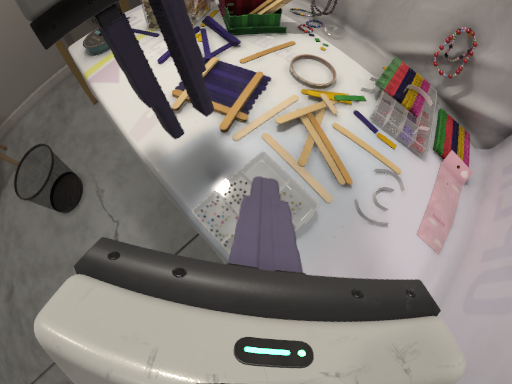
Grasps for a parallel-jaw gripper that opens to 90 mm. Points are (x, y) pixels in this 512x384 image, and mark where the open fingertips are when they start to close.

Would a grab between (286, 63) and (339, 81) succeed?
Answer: Yes

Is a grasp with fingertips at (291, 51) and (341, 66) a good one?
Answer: No

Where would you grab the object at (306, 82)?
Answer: [[285, 62], [340, 82]]

